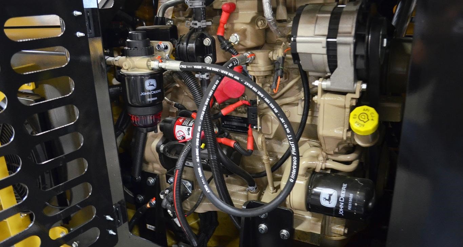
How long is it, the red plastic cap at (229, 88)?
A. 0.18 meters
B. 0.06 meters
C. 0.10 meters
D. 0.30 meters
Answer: C
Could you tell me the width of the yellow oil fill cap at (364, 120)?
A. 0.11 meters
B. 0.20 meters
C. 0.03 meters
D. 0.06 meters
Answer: D
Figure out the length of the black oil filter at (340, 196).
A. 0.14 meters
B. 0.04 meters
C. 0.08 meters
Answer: A
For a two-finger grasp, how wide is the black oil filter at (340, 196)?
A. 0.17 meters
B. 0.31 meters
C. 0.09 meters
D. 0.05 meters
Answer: C
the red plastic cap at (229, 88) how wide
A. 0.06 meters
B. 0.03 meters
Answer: A
